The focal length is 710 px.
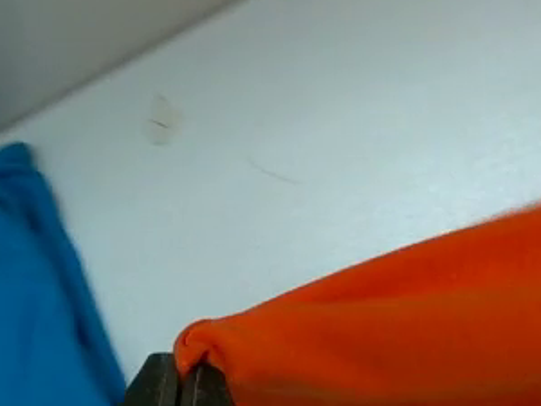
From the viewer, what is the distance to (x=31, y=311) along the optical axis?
1.533 ft

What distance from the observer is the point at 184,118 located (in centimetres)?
47.3

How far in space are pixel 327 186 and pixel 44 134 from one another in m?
0.21

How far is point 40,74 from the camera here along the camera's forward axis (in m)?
0.50

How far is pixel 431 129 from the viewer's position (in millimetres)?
423

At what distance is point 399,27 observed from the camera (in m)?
0.44

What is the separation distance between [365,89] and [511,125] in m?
0.09

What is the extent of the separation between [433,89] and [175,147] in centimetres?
16.4

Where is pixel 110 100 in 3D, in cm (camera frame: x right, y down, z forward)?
(-11.0, -7.0, 49.2)

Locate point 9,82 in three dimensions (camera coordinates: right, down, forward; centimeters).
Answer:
(-18.4, -8.5, 49.8)

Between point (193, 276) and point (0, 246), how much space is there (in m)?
0.15

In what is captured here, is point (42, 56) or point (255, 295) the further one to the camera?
point (42, 56)

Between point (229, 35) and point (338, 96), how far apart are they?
0.09 m

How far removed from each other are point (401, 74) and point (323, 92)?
0.153ft

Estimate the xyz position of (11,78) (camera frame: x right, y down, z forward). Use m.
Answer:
(-0.181, -0.087, 0.496)

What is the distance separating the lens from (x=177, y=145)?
0.47m

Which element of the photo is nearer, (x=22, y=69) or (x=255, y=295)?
(x=255, y=295)

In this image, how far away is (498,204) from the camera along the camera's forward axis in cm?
40.2

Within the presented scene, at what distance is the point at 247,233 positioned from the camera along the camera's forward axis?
17.49 inches

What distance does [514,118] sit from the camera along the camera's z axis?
410 mm
